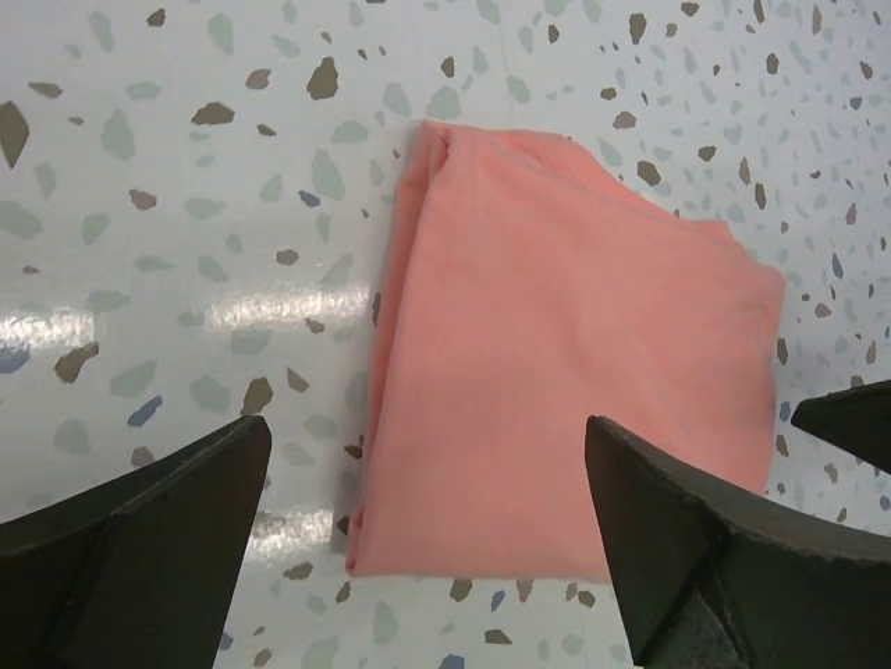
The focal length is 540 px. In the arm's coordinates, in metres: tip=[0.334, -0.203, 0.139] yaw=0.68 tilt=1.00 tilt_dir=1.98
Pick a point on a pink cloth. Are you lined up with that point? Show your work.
Pink cloth: at (552, 300)
Where the gripper would land if lowered vertically: (331, 413)
Offset right in the image ~ 0.114 m
Offset up in the image ~ 0.061 m
Image right, in the arm's axes = (cos(yaw), sin(yaw)) = (cos(0.68), sin(0.68)) = (0.778, 0.629)
Image up, in the arm's axes = (-sin(yaw), cos(yaw)) = (-0.629, 0.778)
Move = offset right * image right + offset up * image up = 0.114 * (0.778, 0.629) + 0.061 * (-0.629, 0.778) = (0.050, 0.119) m
Goal = tip + move = (0.334, -0.203) + (0.050, 0.119) = (0.384, -0.084) m
Distance to move = sqrt(0.050**2 + 0.119**2) = 0.129 m
Lined up (within 0.02 m)? 0.129 >= 0.02, so no
